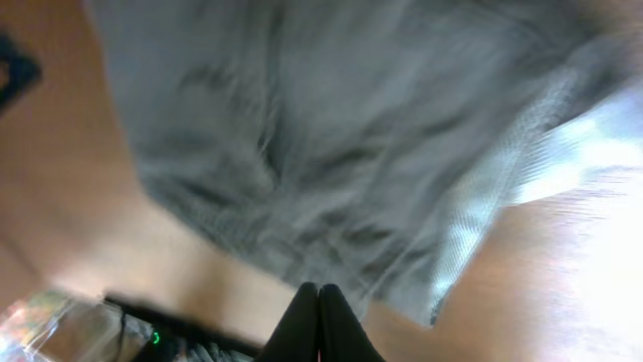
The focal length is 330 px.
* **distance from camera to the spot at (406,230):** 9.2 inches
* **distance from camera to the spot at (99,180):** 14.9 inches
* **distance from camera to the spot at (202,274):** 15.7 inches
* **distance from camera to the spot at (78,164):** 14.9 inches
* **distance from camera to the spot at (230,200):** 11.7 inches
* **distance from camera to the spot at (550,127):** 6.4 inches
